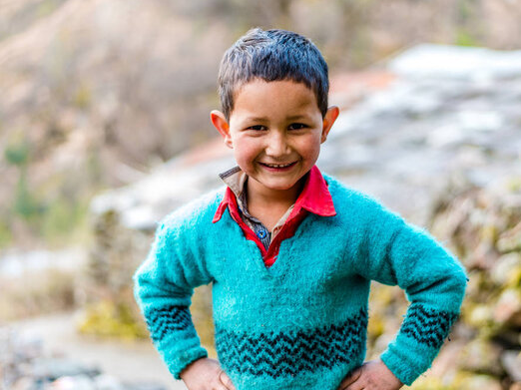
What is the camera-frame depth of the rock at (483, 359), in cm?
279.9
